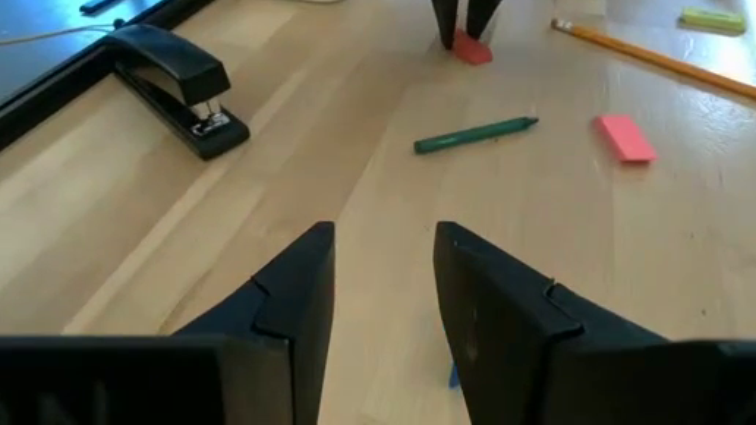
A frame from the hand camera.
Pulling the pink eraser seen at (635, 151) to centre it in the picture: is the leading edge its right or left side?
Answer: left
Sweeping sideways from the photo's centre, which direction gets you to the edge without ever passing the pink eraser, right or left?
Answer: left
